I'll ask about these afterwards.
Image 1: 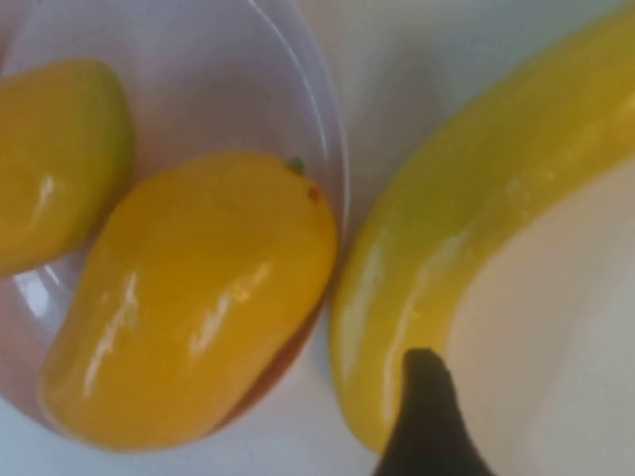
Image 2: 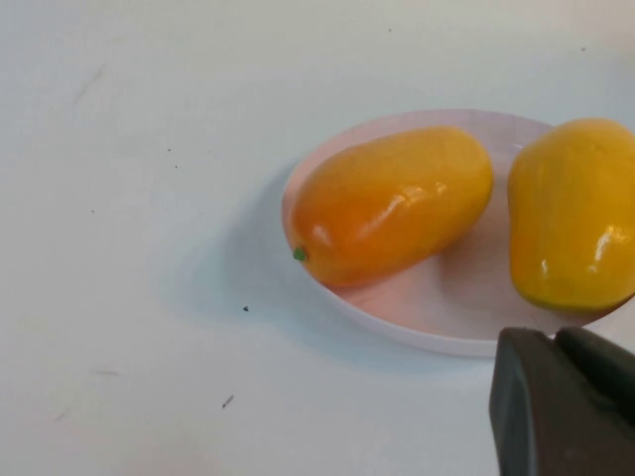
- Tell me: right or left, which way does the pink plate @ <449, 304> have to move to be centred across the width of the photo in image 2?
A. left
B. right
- A. left
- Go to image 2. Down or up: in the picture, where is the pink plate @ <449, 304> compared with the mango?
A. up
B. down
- B. down
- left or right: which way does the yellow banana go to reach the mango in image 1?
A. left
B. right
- A. left
